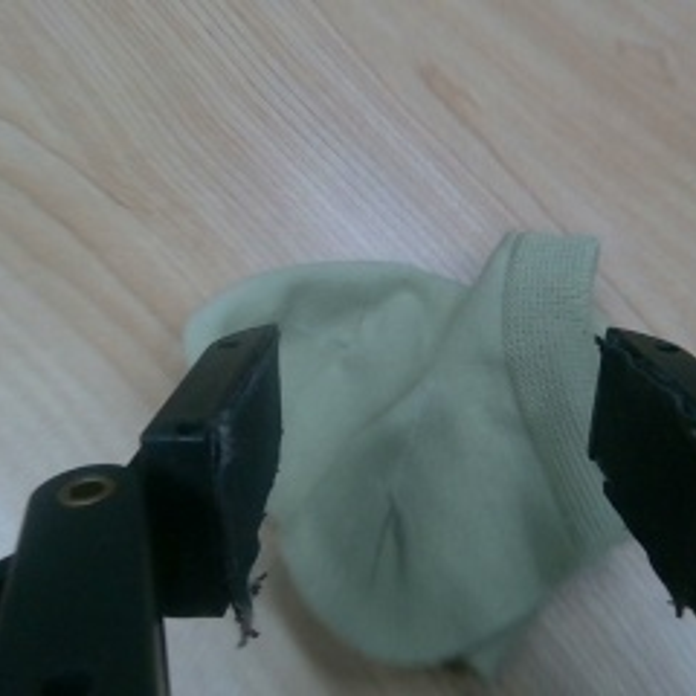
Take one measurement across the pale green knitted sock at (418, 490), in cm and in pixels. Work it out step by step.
Actual size ≈ 8.1 cm
Edge pixels: (386, 266), (443, 659)
Size in the image = √((443 − 386)² + (659 − 266)²) = 397 px
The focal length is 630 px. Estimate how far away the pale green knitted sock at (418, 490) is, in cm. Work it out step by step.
Distance from the camera = focal length × actual size / size in the image = 630 × 8.1 / 397 = 12.9 cm
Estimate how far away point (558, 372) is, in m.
0.129
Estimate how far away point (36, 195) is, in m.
0.160
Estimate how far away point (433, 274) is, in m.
0.159
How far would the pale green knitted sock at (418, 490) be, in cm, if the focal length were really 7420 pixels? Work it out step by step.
Distance from the camera = focal length × actual size / size in the image = 7420 × 8.1 / 397 = 151.4 cm
